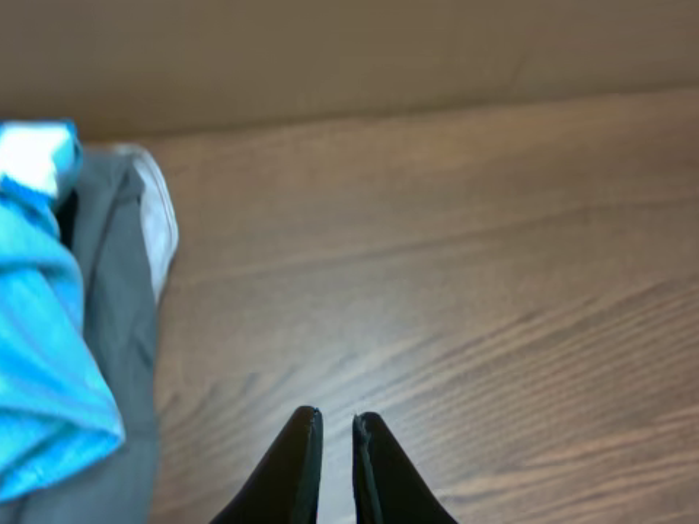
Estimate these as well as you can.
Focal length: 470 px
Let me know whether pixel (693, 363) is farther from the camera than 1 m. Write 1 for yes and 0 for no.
0
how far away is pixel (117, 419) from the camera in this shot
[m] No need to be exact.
about 0.23 m
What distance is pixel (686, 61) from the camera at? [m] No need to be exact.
about 0.62 m
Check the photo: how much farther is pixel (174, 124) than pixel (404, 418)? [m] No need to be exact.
about 0.07 m
